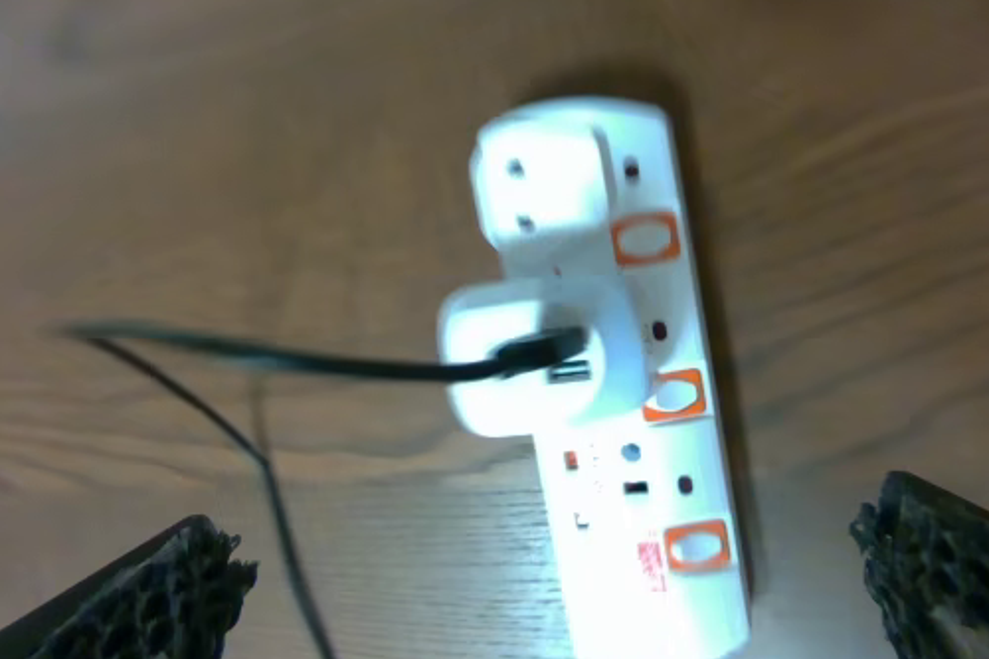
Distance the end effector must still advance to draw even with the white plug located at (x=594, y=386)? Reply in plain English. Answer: The axial distance from the jaws to the white plug located at (x=594, y=386) is 97mm.
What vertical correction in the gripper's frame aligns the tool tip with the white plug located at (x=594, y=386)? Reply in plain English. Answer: The up/down offset of the white plug located at (x=594, y=386) from the tool axis, in gripper coordinates, is 31mm down.
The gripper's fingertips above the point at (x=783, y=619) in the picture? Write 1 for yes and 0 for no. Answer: 1.
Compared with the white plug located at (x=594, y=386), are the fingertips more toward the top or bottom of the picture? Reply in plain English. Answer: The fingertips are closer to the bottom edge than the white plug located at (x=594, y=386).
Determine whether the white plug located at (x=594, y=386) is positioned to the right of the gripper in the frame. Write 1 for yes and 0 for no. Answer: 1
